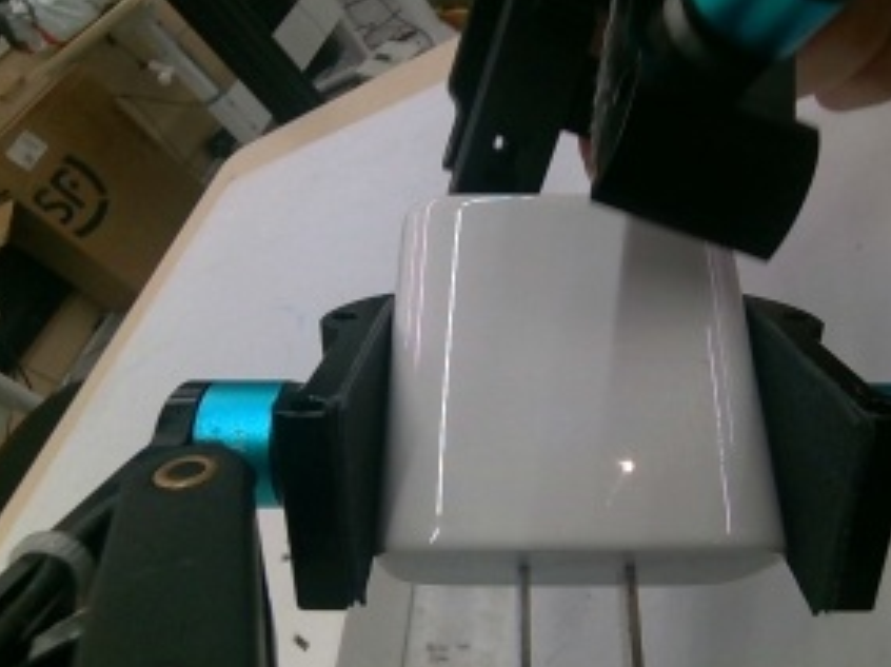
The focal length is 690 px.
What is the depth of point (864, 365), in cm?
19.8
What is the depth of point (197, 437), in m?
0.079
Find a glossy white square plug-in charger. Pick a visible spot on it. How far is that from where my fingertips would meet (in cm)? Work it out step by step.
Where the fingertips would meet: at (561, 387), depth ≈ 11.4 cm
Glossy white square plug-in charger: at (579, 466), depth ≈ 8.4 cm
Forward = object depth − fingertip depth = 8.4 − 11.4 = -3.0 cm
Right of the fingertips ≈ 0.0 cm
Down from the fingertips ≈ 0.8 cm
Straight-line distance = √(forward² + right² + down²) = √((-3.0)² + 0.0² + 0.8²) = 3.1 cm
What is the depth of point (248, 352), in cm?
39.4
